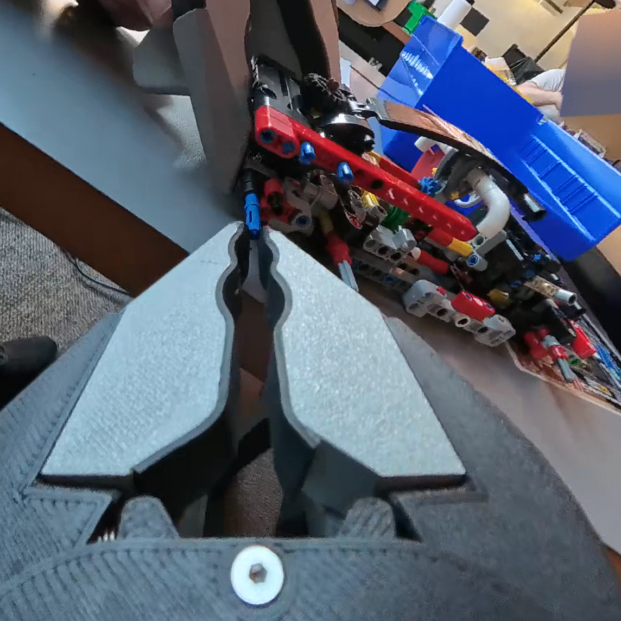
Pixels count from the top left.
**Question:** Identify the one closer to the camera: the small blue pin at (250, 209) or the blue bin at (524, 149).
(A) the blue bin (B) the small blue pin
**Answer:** (B) the small blue pin

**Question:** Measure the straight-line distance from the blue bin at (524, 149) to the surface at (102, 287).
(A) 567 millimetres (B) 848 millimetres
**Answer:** (B) 848 millimetres

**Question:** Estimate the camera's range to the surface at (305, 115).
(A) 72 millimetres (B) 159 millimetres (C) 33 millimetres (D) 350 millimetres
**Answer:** (B) 159 millimetres

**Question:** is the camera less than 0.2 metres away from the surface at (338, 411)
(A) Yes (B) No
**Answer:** (A) Yes

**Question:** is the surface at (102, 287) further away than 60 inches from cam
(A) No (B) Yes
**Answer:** (A) No

